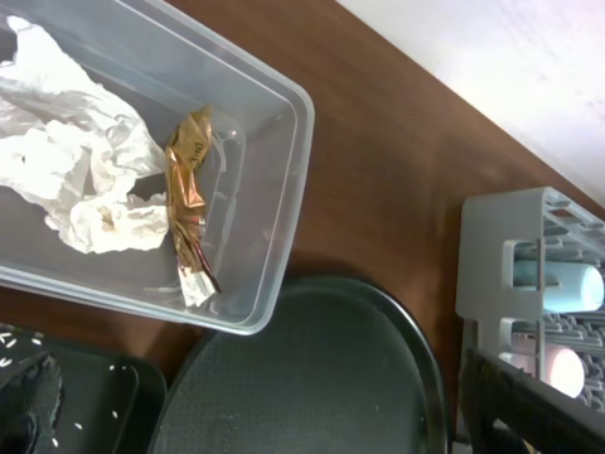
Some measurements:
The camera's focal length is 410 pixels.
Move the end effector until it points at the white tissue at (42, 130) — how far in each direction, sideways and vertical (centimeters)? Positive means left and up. (14.2, 1.3)
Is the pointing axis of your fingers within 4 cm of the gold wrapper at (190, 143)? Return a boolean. False
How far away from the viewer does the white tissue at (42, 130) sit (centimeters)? 26.3
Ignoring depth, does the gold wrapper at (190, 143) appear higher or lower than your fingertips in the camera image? Higher
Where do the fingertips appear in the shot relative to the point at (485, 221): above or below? Below
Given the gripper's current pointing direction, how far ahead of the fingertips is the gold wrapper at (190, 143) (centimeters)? 25.4
